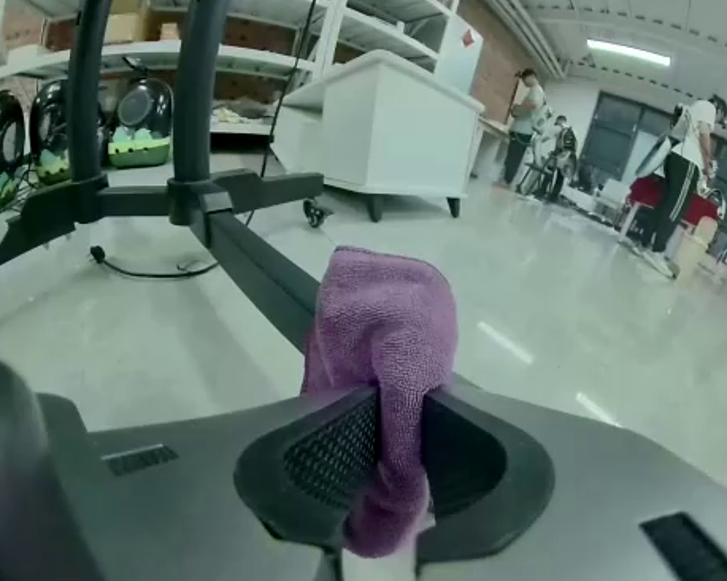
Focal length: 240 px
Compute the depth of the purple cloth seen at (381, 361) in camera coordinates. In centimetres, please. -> 10.3 centimeters
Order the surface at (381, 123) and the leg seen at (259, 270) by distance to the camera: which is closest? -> the leg seen at (259, 270)
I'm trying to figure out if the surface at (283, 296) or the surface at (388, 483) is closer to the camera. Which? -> the surface at (388, 483)
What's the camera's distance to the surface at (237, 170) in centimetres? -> 35.0 centimeters
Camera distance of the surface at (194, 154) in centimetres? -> 26.3 centimeters
